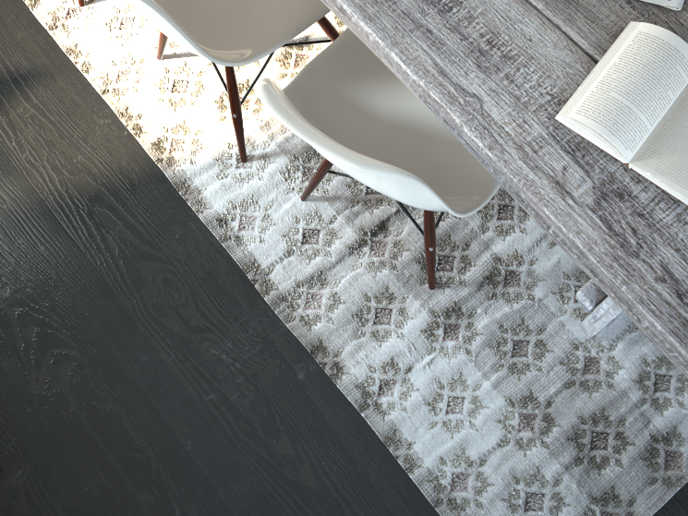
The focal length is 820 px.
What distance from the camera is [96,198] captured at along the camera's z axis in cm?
208

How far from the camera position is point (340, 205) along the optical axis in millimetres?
2029

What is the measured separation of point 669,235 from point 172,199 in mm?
1280

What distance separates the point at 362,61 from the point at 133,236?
2.48ft

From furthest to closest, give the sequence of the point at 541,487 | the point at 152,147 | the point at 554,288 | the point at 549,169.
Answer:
the point at 152,147
the point at 554,288
the point at 541,487
the point at 549,169

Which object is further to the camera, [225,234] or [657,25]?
[225,234]

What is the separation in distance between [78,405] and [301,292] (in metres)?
0.58

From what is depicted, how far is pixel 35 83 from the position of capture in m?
2.18

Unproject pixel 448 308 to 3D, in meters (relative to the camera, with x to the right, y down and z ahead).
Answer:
(0.25, 0.12, 1.93)

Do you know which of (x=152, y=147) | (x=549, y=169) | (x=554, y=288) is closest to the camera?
(x=549, y=169)

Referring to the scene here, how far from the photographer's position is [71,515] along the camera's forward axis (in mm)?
1863

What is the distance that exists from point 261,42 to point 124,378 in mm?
848

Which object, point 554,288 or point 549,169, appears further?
point 554,288

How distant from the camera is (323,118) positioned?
1.63 metres

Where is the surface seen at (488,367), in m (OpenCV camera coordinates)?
(0.33, 0.25, 1.89)

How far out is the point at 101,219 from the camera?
2.06 m

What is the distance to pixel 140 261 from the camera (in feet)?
6.63

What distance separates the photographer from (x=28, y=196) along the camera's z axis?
2089 millimetres

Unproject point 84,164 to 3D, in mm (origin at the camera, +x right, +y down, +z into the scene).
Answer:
(-667, -240, 2105)

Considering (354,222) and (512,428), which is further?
(354,222)

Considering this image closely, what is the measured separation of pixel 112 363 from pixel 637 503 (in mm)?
1228

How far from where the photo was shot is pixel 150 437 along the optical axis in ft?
6.24

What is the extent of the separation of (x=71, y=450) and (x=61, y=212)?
1.93 ft
